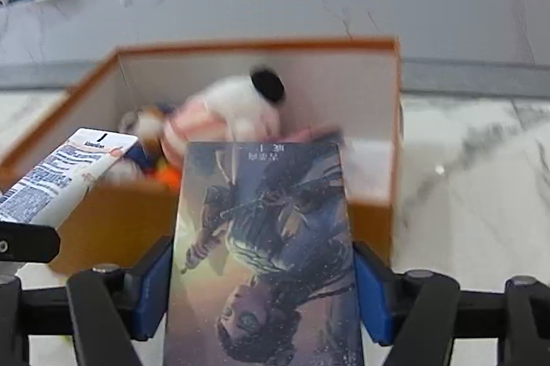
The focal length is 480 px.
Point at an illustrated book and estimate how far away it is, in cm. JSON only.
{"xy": [265, 255], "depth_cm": 12.5}
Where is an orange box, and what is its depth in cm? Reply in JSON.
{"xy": [375, 210], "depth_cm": 24.6}
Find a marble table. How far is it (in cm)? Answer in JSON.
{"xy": [526, 192], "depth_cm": 38.2}
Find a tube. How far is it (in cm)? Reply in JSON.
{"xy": [62, 178], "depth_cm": 23.3}
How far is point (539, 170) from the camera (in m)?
0.401
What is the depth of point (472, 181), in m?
0.407
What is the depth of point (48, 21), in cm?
183.0
